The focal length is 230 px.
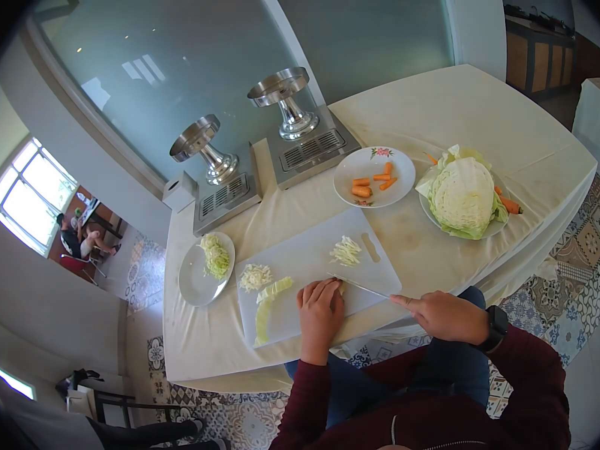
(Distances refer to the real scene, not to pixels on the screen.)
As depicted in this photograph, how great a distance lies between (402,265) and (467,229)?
0.501ft

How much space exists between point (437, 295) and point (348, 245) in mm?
223

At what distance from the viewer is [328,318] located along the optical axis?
0.385 m

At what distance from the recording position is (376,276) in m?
0.426

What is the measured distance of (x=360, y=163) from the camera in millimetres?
582

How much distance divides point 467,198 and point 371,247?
8.76 inches

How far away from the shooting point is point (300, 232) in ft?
1.889

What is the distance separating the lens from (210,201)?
74.1 centimetres

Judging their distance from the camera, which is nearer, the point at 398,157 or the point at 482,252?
the point at 482,252

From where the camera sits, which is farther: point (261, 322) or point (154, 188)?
point (154, 188)

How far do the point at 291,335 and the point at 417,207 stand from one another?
15.35 inches

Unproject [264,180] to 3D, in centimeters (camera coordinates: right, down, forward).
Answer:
(-11.6, -14.4, 72.8)

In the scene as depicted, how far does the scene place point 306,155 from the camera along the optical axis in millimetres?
669

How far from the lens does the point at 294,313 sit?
0.456 m

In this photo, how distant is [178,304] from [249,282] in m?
0.297

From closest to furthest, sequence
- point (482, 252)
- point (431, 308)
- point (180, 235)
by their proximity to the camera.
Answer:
point (431, 308), point (482, 252), point (180, 235)

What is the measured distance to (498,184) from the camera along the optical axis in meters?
0.373

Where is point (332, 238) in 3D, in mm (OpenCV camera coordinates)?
(72, 31, 514)

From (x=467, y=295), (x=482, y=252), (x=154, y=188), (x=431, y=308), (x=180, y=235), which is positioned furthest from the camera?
(x=154, y=188)

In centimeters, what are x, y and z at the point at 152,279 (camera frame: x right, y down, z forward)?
(-154.6, 55.4, 200.1)

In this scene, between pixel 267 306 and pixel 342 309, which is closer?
pixel 342 309

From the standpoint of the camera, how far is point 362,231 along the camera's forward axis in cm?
49.3

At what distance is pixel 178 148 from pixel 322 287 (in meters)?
0.701
